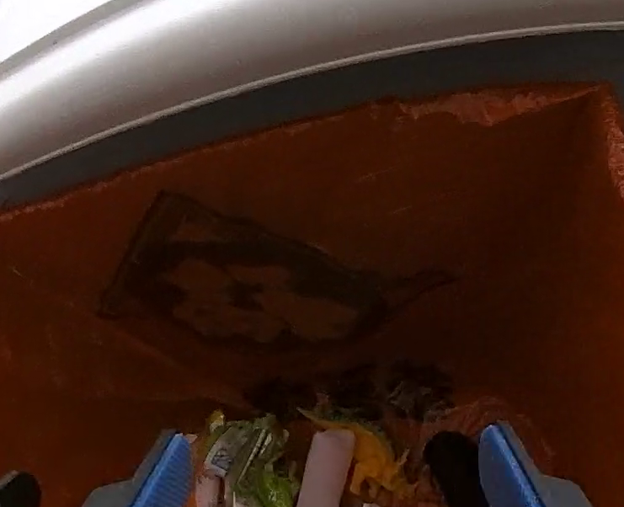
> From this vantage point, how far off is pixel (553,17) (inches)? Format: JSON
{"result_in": 5.2}
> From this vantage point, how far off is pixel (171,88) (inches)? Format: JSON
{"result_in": 6.8}
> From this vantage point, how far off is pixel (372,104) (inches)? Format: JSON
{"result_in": 7.2}
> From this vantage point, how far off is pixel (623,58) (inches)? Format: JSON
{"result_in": 6.0}
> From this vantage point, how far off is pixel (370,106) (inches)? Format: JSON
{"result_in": 7.2}
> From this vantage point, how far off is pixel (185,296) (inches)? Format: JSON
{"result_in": 12.1}
